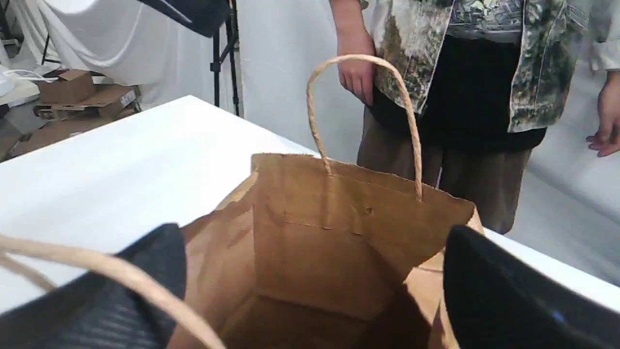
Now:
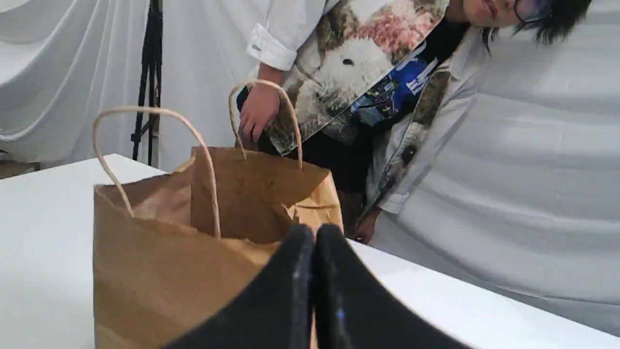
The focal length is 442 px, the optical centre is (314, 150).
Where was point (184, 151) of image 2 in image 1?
[267, 78]
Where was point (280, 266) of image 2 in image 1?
on the gripper
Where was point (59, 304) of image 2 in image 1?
hidden
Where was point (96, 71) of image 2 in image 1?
out of view
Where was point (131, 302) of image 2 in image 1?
out of view
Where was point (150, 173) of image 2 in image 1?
[223, 124]
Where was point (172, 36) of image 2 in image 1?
out of view
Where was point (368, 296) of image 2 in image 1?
on the gripper
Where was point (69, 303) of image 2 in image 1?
hidden
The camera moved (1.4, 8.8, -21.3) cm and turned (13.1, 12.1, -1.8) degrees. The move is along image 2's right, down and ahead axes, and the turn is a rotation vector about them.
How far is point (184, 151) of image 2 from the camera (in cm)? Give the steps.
Match in image 1: (267, 78)
Lens distortion: small
Without the rotation = (267, 78) rotated by (-13.1, -12.1, 1.8) degrees = (170, 176)
Shift in y = 176 - 151 = 25 px
Pixels from centre = 176 - 150 = 26 px
Depth = (focal length * move down - pixels from centre * move ahead) / shift = (442 * 8.8 - 26 * (-21.3)) / 25 = (3889.6 - (-553.8)) / 25 = 4443.4 / 25 = 177.7 cm
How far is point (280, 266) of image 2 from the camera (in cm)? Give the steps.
Match in image 1: it moves with the camera, so can't triangulate
Depth ≈ 9.1 cm
